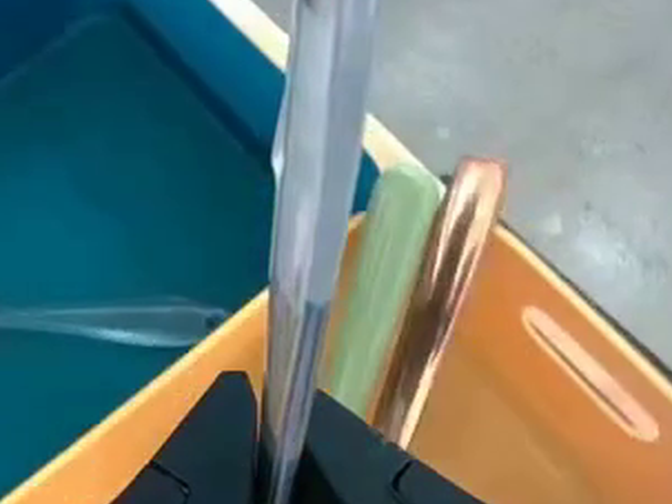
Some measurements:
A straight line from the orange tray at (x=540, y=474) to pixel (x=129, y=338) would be 153 millimetres long.
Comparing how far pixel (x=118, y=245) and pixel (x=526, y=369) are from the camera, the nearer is pixel (x=526, y=369).
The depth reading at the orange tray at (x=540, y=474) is 257 millimetres.
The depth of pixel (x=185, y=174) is 294 millimetres.
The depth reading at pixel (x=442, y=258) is 200 millimetres.
